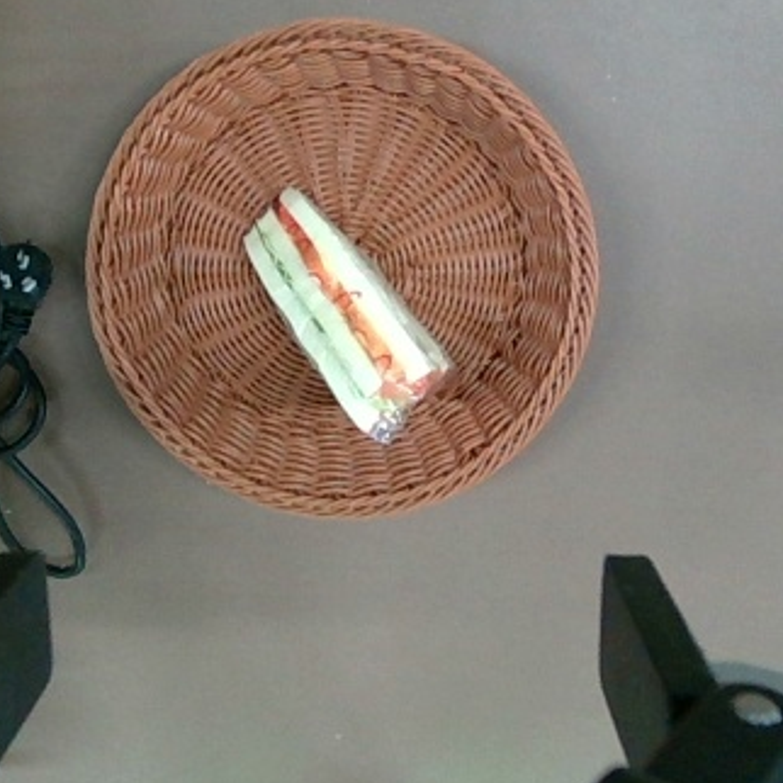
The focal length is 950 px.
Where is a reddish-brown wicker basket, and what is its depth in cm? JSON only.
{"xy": [414, 144], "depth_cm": 56.1}
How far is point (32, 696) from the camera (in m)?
0.14
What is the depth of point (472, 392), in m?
0.59
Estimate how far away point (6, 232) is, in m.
0.58
